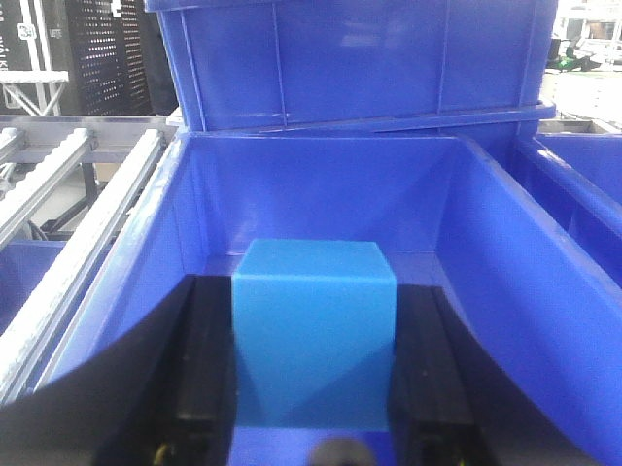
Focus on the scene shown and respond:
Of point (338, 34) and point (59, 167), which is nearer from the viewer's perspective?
point (338, 34)

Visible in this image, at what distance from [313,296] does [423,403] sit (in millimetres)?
32

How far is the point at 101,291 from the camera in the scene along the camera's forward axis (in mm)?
315

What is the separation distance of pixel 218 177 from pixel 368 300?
0.49m

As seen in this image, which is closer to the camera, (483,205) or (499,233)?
(499,233)

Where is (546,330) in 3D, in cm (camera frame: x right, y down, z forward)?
(19.8, 9.5, 38.7)

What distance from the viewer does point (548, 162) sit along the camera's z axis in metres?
0.53

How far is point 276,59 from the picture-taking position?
21.51 inches

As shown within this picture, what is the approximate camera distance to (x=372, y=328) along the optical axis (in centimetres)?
10.1

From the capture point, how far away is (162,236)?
0.42 m

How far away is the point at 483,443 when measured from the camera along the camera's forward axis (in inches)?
2.56

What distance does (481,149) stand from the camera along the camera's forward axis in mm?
546

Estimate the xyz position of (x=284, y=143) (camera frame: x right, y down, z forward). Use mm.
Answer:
(-16, -80, 563)

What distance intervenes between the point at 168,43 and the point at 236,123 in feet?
0.38

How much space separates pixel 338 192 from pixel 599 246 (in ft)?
0.90

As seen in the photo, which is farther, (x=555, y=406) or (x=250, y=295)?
(x=555, y=406)

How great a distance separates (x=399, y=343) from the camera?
9.5cm

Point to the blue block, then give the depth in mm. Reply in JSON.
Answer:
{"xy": [313, 335], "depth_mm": 103}

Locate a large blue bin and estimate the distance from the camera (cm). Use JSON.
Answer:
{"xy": [321, 194], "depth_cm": 59.3}
